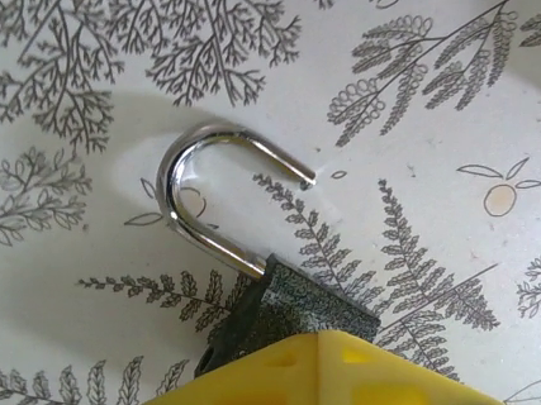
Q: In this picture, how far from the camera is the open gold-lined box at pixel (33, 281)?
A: There isn't an open gold-lined box in this view.
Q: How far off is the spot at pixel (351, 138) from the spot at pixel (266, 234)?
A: I get 2.9 cm.
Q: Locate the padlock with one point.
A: (281, 310)
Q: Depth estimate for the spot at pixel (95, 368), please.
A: Roughly 11.3 cm from the viewpoint.
